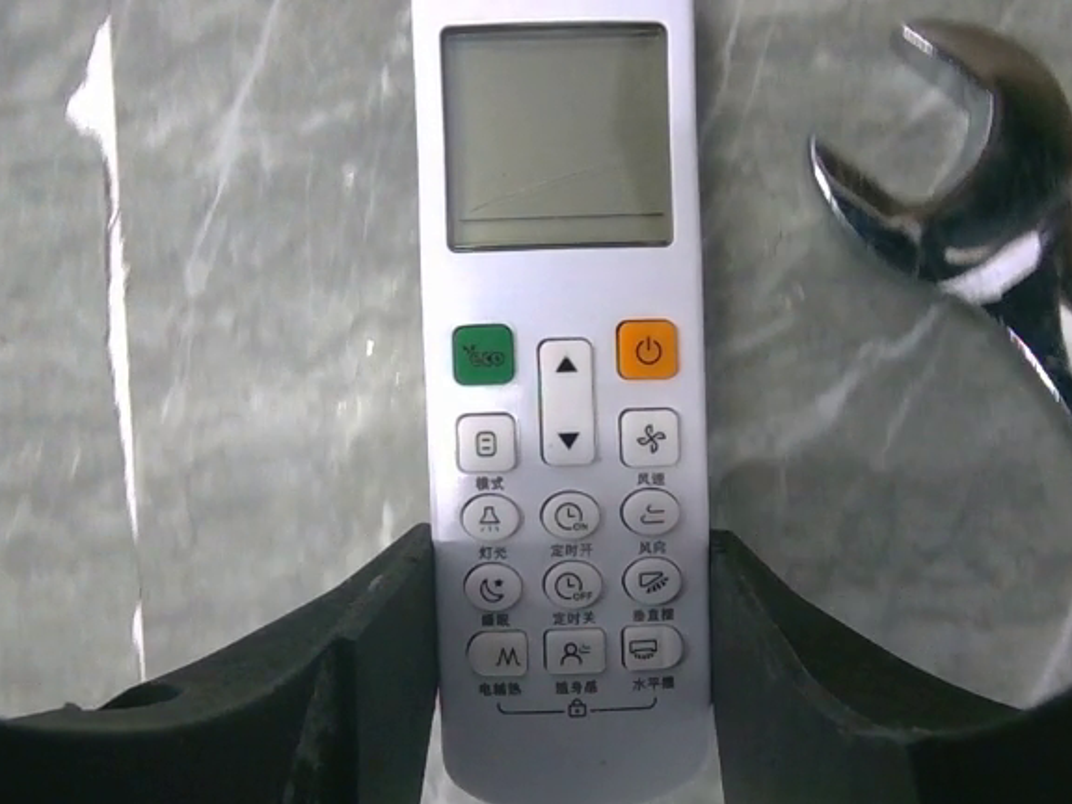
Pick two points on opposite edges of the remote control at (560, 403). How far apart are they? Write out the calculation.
Real size ≈ 4.5 cm
Edge pixels: (426, 408), (704, 399)
Size in pixels = √((704 - 426)² + (408 - 399)²) = 278 px
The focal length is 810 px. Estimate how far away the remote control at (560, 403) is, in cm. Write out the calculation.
Distance = focal length · real size / size in pixels = 810 · 4.5 / 278 = 13.1 cm
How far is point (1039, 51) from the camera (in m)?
0.145
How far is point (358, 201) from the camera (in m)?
0.154
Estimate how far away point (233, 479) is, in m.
0.161
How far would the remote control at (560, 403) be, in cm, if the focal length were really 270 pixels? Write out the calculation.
Distance = focal length · real size / size in pixels = 270 · 4.5 / 278 = 4.4 cm
